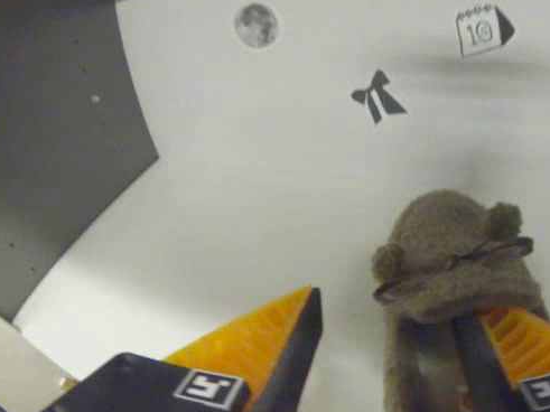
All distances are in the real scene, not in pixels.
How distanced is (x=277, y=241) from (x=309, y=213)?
4.2cm

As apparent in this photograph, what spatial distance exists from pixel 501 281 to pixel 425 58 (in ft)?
0.608

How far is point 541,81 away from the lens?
0.610ft

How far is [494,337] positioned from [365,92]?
0.219 metres

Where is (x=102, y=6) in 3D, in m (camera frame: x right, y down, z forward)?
(-0.186, -0.195, 0.263)

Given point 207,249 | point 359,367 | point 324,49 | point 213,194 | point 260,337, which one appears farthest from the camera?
point 213,194

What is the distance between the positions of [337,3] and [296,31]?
0.134 feet

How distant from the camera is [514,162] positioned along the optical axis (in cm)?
24.4

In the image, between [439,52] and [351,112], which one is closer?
[439,52]

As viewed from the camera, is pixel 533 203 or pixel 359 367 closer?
pixel 359 367

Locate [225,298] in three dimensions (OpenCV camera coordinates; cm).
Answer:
(-3.8, 7.4, 24.6)

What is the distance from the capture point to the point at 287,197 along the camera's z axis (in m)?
0.323

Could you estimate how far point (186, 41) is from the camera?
0.280 meters

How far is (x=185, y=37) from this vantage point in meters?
0.277

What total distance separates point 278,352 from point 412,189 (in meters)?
0.237

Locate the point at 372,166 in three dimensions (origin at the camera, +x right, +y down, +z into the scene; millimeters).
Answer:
(85, -39, 303)

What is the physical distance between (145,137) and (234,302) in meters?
0.234

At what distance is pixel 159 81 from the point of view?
0.323 m

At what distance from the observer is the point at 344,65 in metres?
0.244

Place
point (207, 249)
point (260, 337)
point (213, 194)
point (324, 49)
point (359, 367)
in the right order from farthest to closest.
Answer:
point (213, 194), point (207, 249), point (324, 49), point (359, 367), point (260, 337)

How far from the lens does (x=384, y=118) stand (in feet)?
0.865

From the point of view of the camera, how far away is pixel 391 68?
23.1 cm
